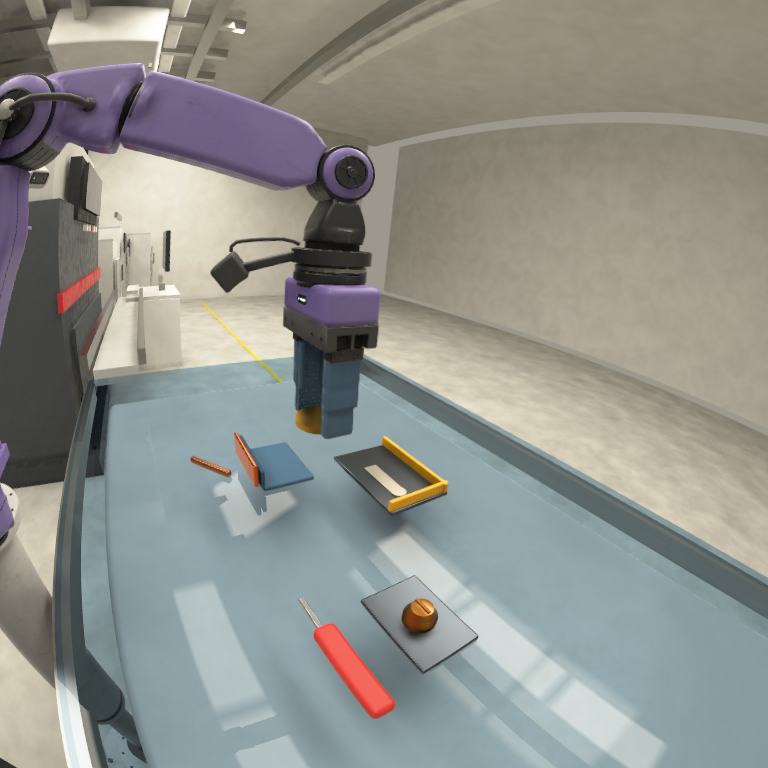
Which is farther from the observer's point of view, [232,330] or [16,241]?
[232,330]

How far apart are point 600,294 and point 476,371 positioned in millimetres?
3314

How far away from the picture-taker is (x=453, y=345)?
553.1cm

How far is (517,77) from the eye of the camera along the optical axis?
3893 millimetres

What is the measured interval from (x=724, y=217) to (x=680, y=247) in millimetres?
931

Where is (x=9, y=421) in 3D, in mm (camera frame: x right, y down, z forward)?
(-2079, 208, 1413)

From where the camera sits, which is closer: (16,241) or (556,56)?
(16,241)

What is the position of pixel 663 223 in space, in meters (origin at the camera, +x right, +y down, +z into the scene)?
(4.438, -2.548, 4.626)

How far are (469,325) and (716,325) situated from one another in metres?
4.509

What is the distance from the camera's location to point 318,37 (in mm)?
3374

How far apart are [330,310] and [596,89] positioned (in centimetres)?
587.0

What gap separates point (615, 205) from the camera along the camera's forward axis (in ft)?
17.216

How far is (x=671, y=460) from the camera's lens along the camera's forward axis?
2.669m

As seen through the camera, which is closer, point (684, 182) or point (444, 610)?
point (444, 610)

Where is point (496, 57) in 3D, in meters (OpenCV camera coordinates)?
(1.410, -4.093, 3.467)

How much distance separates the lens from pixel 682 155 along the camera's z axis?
13.183ft

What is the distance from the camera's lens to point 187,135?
0.209m

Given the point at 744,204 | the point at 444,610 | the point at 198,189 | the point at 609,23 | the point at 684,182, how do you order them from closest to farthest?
the point at 444,610 → the point at 609,23 → the point at 744,204 → the point at 684,182 → the point at 198,189

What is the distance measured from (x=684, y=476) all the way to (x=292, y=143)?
11.340 ft

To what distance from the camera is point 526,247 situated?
6.934m

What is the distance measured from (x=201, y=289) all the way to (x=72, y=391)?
649.8 cm

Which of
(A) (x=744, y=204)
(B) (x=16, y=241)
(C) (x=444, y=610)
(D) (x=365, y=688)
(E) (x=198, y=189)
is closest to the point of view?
(B) (x=16, y=241)

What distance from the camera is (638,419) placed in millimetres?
3508
